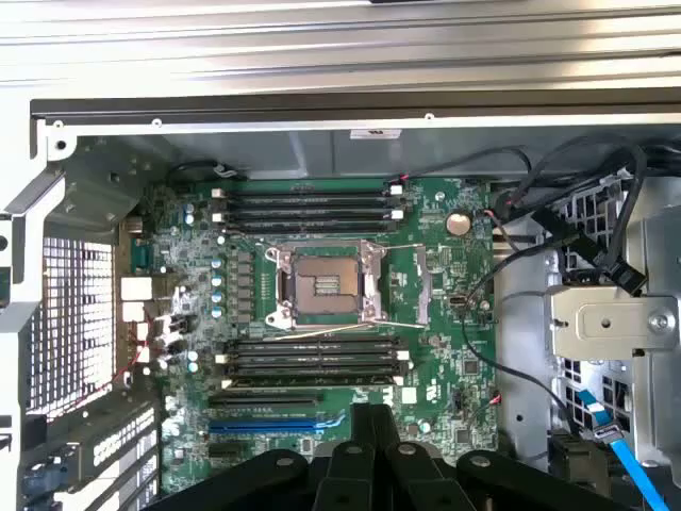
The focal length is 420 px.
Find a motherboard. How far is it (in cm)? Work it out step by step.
Pixel: (309, 298)
Opposite edges: (148, 339), (490, 314)
Apparent size = √((490 - 148)² + (339 - 314)²) = 343 px
Physical size ≈ 28.9 cm
Distance from the camera = focal length × physical size / apparent size = 420 × 28.9 / 343 = 35.4 cm
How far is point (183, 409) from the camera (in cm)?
35.4
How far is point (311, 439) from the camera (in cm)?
35.2
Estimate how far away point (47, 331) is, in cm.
24.7
